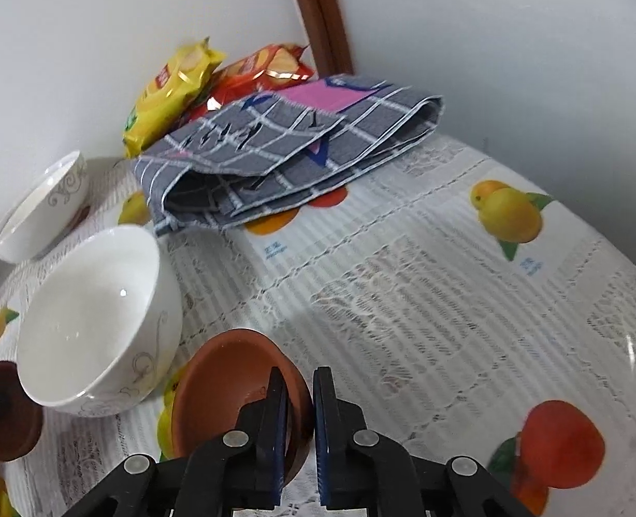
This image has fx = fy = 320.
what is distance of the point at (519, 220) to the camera The point at (519, 220) sits about 19.3cm away.
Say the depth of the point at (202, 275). Estimated at 21.5cm.
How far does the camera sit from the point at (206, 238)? 23.7cm from the camera.
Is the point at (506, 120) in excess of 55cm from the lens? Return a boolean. false
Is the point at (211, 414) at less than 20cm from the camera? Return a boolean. true
